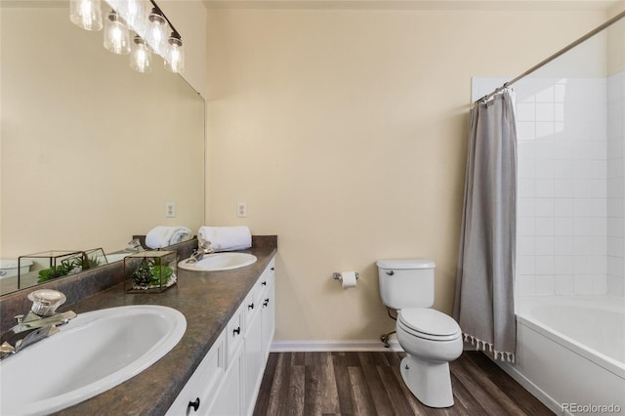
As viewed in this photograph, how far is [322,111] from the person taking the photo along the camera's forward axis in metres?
1.83

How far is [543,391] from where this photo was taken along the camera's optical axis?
1367mm

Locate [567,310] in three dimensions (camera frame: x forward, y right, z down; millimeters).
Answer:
(1681, 1843, 736)

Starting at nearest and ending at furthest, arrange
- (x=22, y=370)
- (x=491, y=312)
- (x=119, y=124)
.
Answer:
(x=22, y=370), (x=119, y=124), (x=491, y=312)

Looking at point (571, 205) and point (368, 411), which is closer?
point (368, 411)

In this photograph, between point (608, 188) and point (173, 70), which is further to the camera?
point (608, 188)

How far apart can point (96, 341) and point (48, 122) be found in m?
0.70

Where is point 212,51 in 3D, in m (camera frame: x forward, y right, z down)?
(1.84, -0.79, -1.24)

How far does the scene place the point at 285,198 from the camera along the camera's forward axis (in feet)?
6.04

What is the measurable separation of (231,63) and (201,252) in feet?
4.81

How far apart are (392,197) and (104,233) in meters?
1.74

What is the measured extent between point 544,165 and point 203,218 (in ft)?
8.73

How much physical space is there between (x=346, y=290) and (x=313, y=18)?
215cm

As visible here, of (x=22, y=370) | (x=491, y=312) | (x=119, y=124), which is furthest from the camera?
(x=491, y=312)

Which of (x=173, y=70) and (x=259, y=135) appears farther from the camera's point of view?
(x=259, y=135)

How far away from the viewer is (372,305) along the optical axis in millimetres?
1854

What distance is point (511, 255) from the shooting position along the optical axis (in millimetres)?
1528

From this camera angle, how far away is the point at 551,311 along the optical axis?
169 cm

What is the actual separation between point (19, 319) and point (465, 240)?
219cm

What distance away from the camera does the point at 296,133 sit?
183 cm

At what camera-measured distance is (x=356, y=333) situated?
1851 mm

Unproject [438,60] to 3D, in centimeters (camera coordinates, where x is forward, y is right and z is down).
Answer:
(183, 99, -116)

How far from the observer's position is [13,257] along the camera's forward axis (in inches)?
26.6
